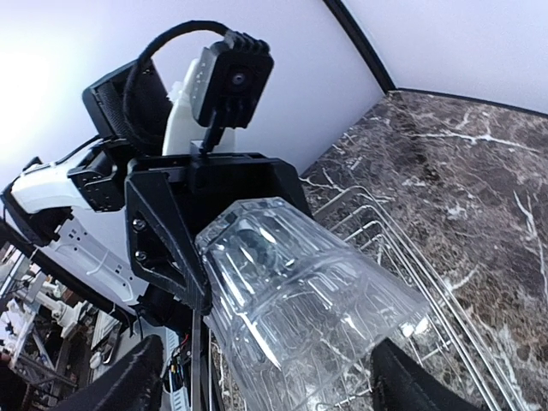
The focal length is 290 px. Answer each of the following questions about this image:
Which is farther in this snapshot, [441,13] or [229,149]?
[441,13]

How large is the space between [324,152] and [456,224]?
0.410m

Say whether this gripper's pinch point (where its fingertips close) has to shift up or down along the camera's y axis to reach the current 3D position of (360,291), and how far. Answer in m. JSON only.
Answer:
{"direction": "up", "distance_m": 0.024}

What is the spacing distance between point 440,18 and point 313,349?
1.923 feet

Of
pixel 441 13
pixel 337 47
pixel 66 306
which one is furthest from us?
pixel 66 306

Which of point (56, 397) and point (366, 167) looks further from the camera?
point (56, 397)

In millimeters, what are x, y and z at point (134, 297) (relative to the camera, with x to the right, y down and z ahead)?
(-239, 166, 481)

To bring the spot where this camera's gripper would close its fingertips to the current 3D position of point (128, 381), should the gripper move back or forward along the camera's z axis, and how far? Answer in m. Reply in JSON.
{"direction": "back", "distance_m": 0.031}

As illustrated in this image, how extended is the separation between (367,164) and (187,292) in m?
0.516

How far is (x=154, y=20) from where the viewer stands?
0.519 metres

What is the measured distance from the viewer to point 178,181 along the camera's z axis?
0.582 feet

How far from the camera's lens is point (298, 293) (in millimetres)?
95

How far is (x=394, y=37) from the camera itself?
55.3cm

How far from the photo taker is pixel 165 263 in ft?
0.508

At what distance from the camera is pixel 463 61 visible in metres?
0.432

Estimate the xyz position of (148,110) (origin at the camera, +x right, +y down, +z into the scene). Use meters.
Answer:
(-0.090, -0.074, 0.205)

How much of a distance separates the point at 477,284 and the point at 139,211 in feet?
1.155

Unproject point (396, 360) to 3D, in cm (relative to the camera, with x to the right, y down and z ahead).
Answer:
(3.8, 4.4, 7.1)

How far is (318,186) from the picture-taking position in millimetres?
631

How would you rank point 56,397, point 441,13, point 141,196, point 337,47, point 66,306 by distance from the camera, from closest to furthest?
point 141,196
point 441,13
point 337,47
point 66,306
point 56,397

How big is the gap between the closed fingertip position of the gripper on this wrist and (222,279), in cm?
3.4

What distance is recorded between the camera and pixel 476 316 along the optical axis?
253 millimetres

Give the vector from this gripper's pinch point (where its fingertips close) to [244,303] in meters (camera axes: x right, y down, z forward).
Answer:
(-0.008, -0.017, 0.006)

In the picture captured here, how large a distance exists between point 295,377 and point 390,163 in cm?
51.0

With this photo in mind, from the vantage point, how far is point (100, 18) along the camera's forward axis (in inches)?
18.78

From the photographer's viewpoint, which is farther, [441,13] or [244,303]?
[441,13]

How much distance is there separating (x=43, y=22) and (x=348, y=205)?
0.769 metres
